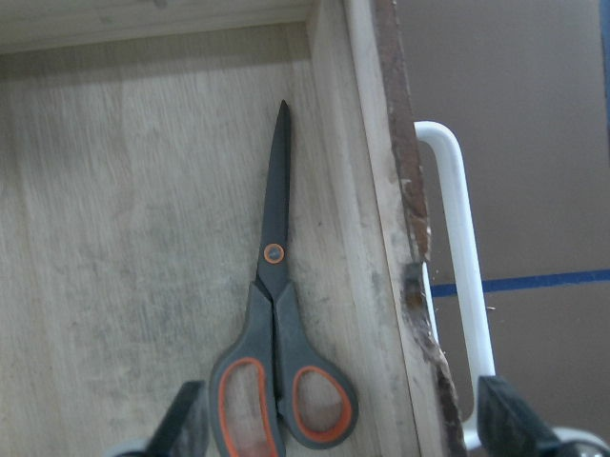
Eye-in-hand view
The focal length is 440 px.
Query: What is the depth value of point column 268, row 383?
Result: ~22.8cm
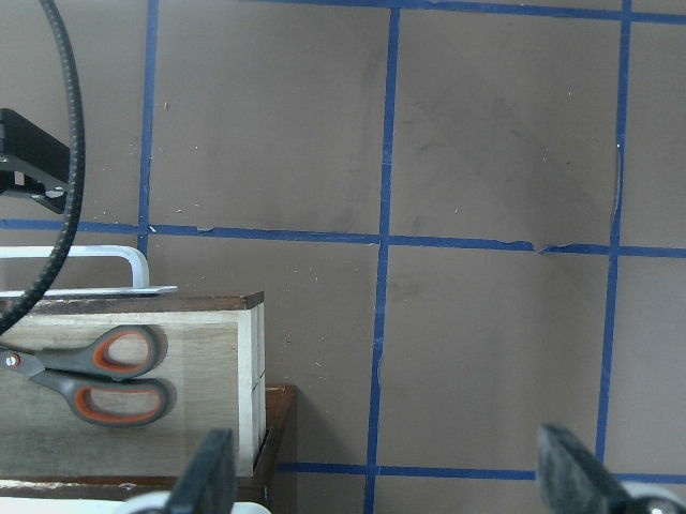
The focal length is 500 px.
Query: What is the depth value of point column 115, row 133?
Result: ~50.4cm
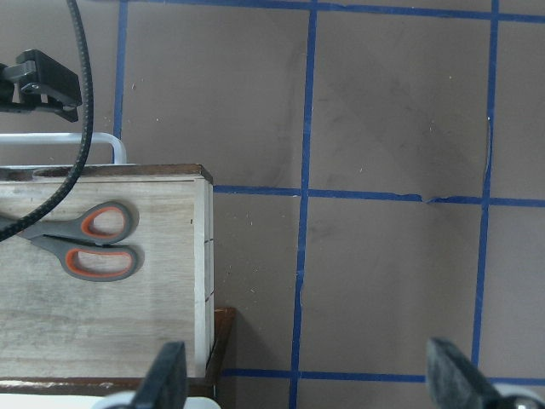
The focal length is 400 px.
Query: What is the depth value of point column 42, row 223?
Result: ~36.3cm
